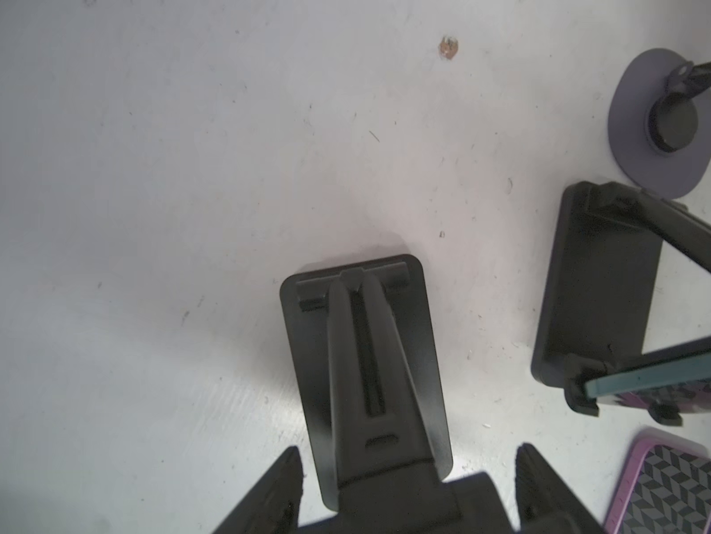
depth of the empty black stand @ (367,351)
Give it in inches.
roughly 3.8 in
Depth of the point at (681,444) from the viewer (inches)?
roughly 6.8 in
Depth check: which is nearer the camera, the point at (105,79) or the point at (374,413)?
the point at (374,413)
